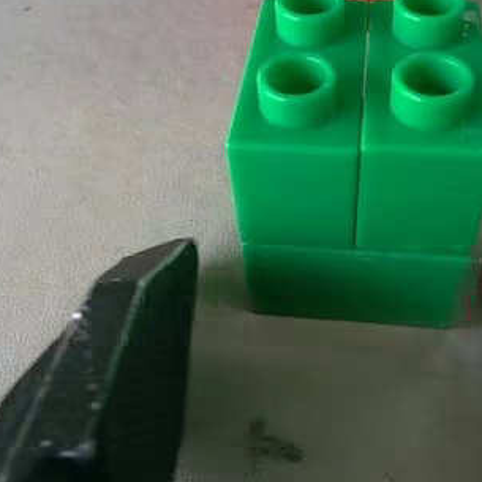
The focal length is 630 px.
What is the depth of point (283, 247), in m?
0.091
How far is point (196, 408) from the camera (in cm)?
9.3
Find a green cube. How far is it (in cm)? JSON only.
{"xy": [296, 128], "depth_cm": 8.0}
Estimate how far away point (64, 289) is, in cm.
10.6
